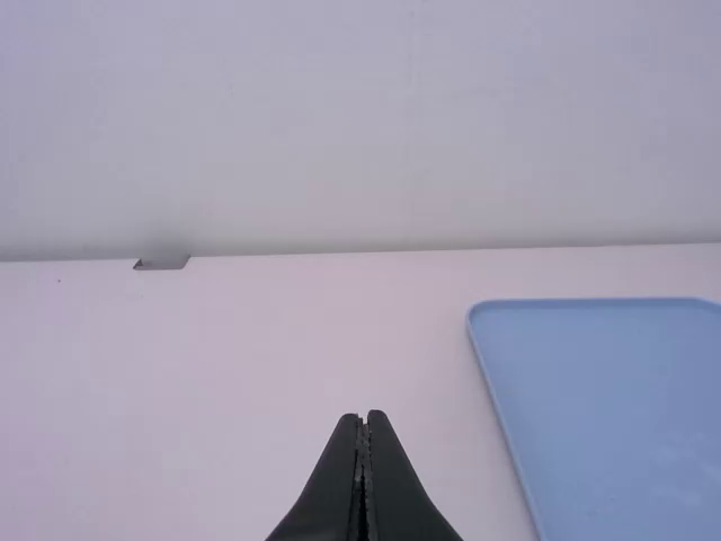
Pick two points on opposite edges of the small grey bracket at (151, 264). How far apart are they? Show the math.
Actual span ≈ 6.6 cm
Edge pixels: (133, 266), (186, 262)
Span in the image = √((186 − 133)² + (266 − 262)²) = 53 px
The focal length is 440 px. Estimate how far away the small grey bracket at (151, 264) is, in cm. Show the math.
Depth = focal length × actual span ÷ span in the image = 440 × 6.6 ÷ 53 = 54.8 cm
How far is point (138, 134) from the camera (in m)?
0.52
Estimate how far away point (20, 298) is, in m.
0.50
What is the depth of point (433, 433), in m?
0.33
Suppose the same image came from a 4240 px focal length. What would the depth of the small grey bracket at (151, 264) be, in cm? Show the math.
Depth = focal length × actual span ÷ span in the image = 4240 × 6.6 ÷ 53 = 528.0 cm
